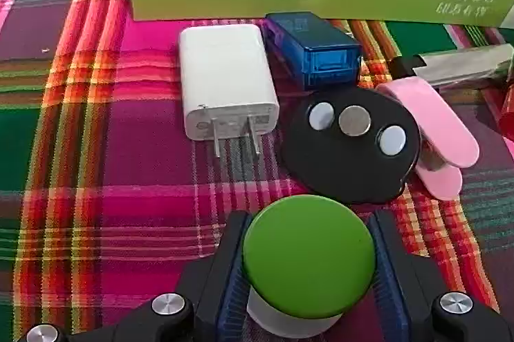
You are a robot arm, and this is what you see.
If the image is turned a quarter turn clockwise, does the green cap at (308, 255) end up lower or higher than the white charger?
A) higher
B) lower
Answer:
B
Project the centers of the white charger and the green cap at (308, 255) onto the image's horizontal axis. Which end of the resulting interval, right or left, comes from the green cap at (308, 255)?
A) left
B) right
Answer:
B
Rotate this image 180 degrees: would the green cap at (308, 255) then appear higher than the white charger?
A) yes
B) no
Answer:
A
